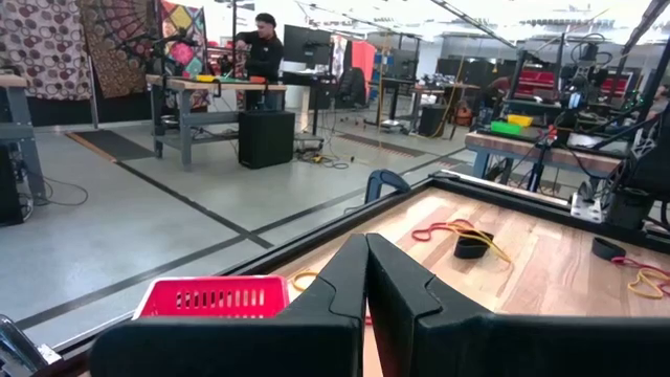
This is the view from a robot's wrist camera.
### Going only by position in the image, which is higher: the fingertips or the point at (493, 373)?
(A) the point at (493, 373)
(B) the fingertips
B

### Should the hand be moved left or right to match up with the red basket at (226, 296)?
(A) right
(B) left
B

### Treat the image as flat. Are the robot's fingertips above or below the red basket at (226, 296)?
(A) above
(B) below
A

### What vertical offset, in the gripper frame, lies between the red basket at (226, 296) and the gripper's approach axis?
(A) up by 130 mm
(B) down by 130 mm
B

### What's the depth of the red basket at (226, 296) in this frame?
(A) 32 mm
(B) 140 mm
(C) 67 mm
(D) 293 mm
D

